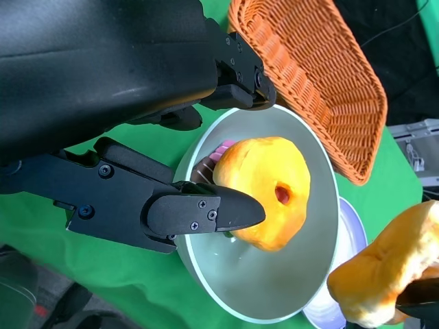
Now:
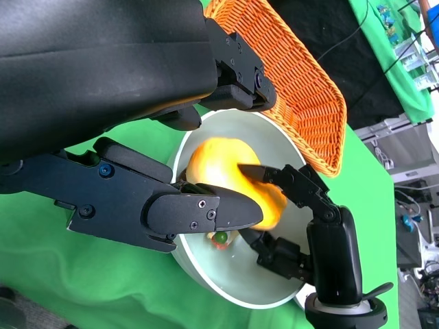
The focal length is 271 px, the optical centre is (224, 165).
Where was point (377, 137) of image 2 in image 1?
[413, 137]
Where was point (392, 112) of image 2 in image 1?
[435, 112]
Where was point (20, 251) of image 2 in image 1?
[27, 232]
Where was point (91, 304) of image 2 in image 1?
[93, 290]
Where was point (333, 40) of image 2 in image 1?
[383, 24]
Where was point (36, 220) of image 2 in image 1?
[44, 201]
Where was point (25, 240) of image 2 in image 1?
[32, 221]
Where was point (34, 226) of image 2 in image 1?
[43, 207]
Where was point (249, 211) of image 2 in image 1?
moved
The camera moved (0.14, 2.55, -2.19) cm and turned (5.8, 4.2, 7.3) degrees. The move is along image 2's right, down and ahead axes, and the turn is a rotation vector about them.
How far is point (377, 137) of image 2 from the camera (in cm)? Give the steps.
Same point in image 1: (413, 137)
Lens distortion: small
With the camera's turn undone = (413, 137) rotated by (-5.8, -4.2, -7.3) degrees = (380, 144)
Disparity in y = 144 - 137 = 7 px, too small to triangulate
Depth by eye ≈ 106.0 cm
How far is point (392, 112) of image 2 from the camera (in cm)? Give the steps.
Same point in image 1: (435, 112)
Lens distortion: too large to triangulate
Depth by eye ≈ 96.0 cm
